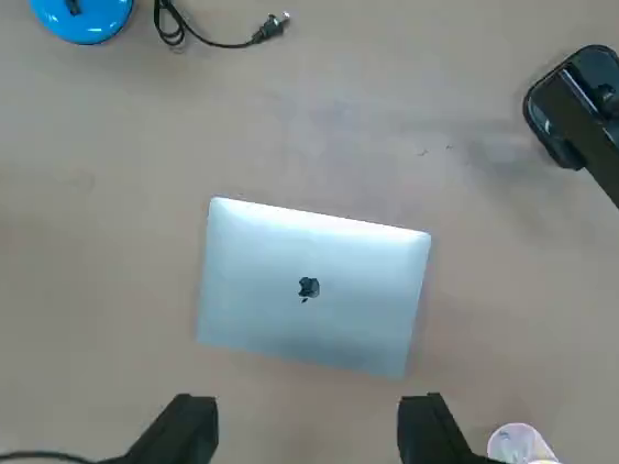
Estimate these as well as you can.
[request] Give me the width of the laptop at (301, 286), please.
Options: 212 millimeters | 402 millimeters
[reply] 212 millimeters
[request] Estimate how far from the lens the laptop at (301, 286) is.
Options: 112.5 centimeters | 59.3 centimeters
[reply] 59.3 centimeters
